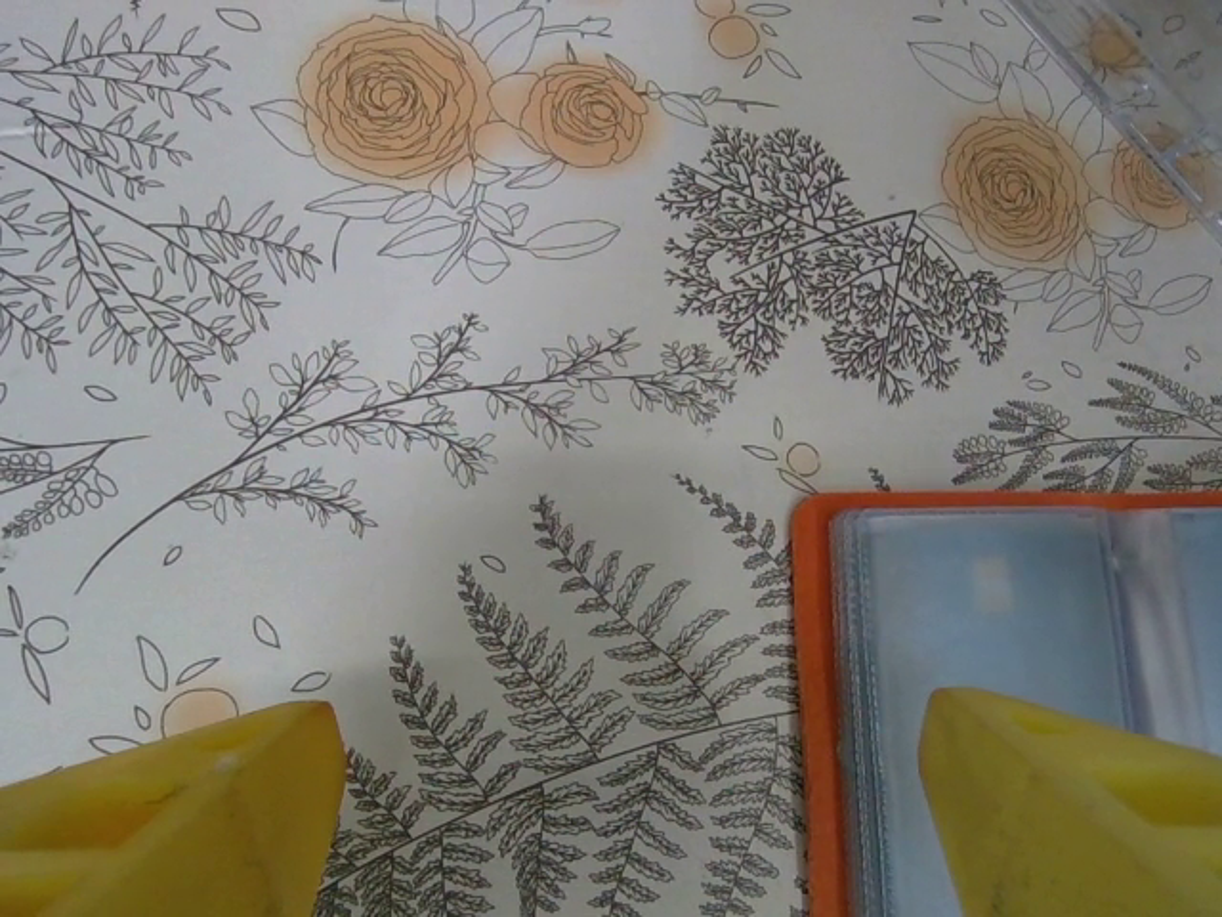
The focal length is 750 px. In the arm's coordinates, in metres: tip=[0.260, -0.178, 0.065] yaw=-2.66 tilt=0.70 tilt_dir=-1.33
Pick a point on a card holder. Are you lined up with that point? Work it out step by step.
Card holder: pixel (1075, 610)
Where the gripper would land if lowered straight down: (578, 696)
Offset right in the image ≈ 0.099 m
Offset up in the image ≈ 0.015 m
Image right, in the arm's axes = (cos(yaw), sin(yaw)) = (cos(-2.66), sin(-2.66)) = (-0.886, -0.463)
Image up, in the arm's axes = (-sin(yaw), cos(yaw)) = (0.463, -0.886)
Move = offset right * image right + offset up * image up = 0.099 * (-0.886, -0.463) + 0.015 * (0.463, -0.886) = (-0.081, -0.059) m
Goal = tip + move = (0.260, -0.178) + (-0.081, -0.059) = (0.179, -0.237) m
Distance to move = sqrt((-0.081)^2 + (-0.059)^2) = 0.100 m
Lined up (within 0.02 m)? 0.100 >= 0.02, so no
